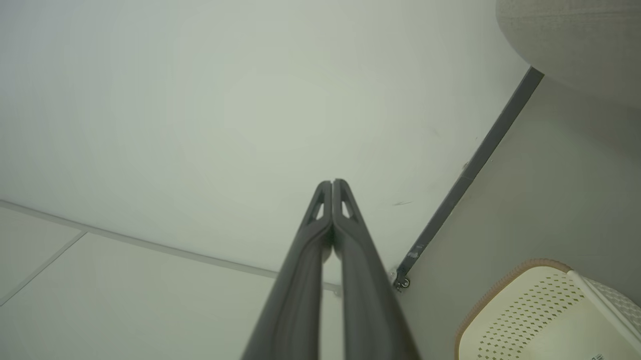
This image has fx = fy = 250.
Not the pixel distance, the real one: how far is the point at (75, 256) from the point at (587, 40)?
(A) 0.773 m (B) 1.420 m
B
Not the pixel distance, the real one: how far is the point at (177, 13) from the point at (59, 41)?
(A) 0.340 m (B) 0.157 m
A
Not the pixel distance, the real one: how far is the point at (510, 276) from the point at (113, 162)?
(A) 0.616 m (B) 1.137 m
B
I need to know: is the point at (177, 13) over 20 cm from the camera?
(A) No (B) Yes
B
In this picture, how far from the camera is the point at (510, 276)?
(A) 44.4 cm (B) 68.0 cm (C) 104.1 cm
A
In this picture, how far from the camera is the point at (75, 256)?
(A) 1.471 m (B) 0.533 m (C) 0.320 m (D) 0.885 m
D
